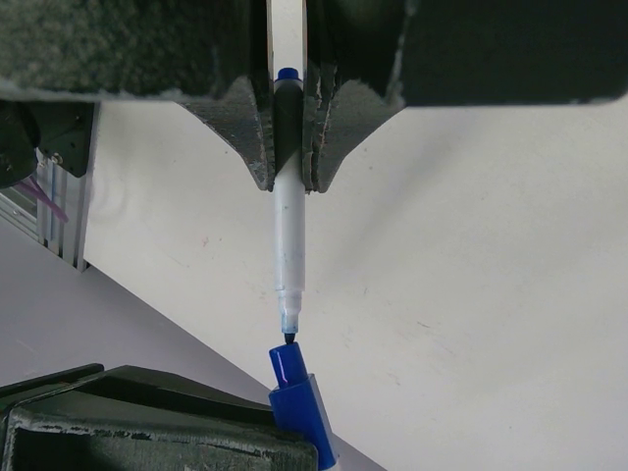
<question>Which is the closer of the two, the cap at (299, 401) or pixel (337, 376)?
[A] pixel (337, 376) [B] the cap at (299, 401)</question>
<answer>B</answer>
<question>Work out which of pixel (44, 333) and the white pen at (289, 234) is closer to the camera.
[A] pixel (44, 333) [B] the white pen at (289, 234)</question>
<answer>B</answer>
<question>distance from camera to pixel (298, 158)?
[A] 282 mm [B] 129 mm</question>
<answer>B</answer>
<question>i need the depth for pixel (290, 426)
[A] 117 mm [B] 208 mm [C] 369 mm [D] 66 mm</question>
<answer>A</answer>
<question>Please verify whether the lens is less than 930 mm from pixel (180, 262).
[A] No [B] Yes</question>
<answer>B</answer>
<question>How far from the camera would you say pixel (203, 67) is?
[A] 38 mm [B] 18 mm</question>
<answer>A</answer>
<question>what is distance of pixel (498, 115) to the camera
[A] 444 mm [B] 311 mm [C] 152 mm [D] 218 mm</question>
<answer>B</answer>
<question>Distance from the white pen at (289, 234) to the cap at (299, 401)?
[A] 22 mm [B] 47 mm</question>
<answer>B</answer>
